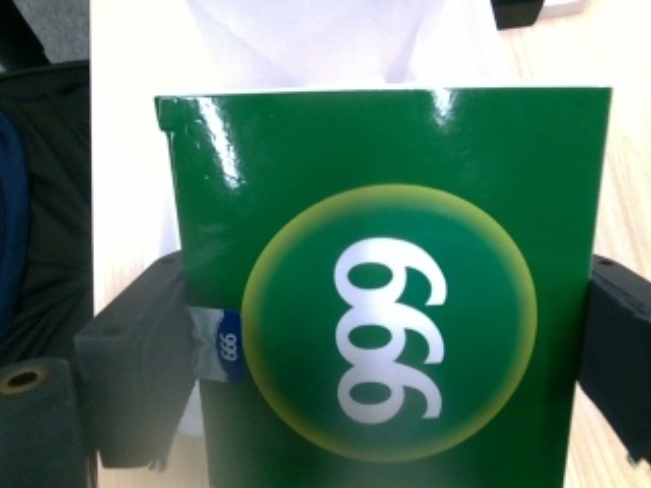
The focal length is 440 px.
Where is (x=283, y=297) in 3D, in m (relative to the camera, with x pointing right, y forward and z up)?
(-0.008, 0.081, -0.010)

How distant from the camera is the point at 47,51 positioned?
1081 millimetres

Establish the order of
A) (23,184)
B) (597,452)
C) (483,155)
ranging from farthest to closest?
(23,184), (597,452), (483,155)

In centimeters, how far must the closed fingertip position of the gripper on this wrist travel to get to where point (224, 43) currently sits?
23.5

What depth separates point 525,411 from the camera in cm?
8.4

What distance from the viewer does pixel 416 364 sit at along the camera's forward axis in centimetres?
8.2

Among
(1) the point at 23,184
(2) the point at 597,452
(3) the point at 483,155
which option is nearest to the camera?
(3) the point at 483,155

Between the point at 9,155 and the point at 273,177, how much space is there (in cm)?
43.6

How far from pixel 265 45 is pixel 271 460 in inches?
10.67

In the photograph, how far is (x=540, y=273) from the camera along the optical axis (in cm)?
7.8

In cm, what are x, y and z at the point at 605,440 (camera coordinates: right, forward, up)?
(19.4, 29.9, -13.6)

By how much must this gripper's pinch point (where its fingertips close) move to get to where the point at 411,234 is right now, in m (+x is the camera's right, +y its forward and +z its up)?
(0.003, -0.035, 0.008)

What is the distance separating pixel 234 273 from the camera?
0.081m

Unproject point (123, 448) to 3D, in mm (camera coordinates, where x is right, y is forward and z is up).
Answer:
(-31, 69, -32)

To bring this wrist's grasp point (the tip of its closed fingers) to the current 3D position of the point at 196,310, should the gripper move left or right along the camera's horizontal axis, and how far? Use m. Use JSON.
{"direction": "left", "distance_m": 0.037}

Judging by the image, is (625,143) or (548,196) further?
(625,143)

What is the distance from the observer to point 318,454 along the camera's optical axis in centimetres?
8.8

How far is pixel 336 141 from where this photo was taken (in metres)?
0.074

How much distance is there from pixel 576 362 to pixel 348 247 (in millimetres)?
50

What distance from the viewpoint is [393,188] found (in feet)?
0.246

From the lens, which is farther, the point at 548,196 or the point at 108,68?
the point at 108,68

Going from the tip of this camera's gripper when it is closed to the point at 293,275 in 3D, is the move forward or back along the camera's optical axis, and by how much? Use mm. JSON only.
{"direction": "back", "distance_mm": 32}

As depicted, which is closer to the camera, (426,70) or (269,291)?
(269,291)

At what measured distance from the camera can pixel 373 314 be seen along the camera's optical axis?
80mm

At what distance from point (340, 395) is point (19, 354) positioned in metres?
0.395

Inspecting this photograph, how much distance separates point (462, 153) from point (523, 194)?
1.3 cm

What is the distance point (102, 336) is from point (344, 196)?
0.141 ft
